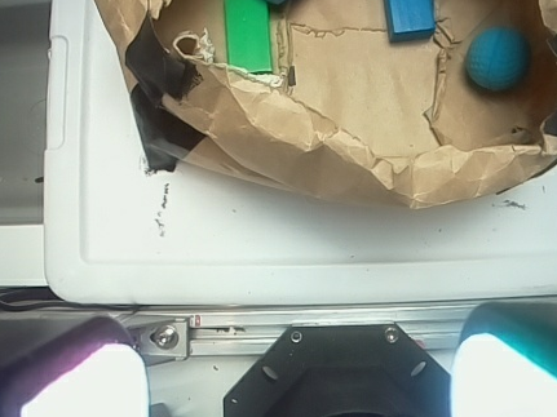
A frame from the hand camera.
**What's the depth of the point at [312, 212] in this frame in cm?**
Approximately 27.8 cm

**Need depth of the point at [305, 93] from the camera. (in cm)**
Approximately 27.9 cm

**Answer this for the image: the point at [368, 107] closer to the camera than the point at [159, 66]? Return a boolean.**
False

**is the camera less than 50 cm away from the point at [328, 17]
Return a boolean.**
True

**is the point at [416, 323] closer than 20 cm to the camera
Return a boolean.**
False

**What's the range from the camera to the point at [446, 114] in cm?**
Approximately 27.5 cm

